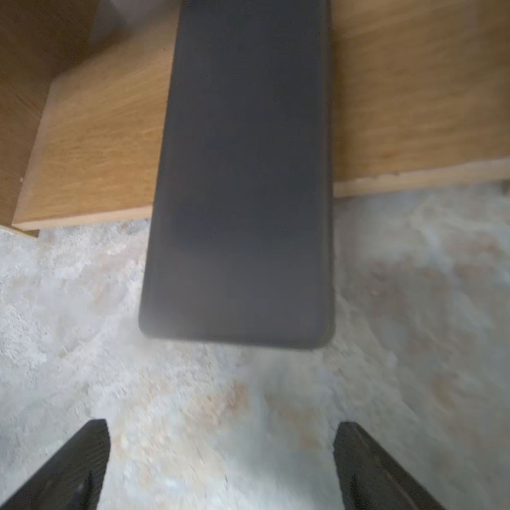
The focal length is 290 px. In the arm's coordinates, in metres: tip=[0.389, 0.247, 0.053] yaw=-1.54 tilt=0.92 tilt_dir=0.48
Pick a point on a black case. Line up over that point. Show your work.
Black case: pixel (239, 177)
Spot straight below the gripper: (267, 415)
Gap right in the picture ≈ 0.012 m, after correcting for the viewing angle (in raw pixels, the point is left of the landing spot)
Gap up in the picture ≈ 0.082 m
Picture right, in the arm's axes = (cos(yaw), sin(yaw)) = (cos(-1.54), sin(-1.54)) = (0.031, -1.000)
Picture up, in the arm's axes = (-sin(yaw), cos(yaw)) = (1.000, 0.031)
Move = gap right * picture right + gap up * picture up = 0.012 * (0.031, -1.000) + 0.082 * (1.000, 0.031) = (0.082, -0.009) m
Target = tip + move = (0.389, 0.247) + (0.082, -0.009) = (0.471, 0.238) m
Distance to move = sqrt(0.082^2 + (-0.009)^2) = 0.082 m
Already lined up (within 0.02 m)? 0.082 >= 0.02, so no
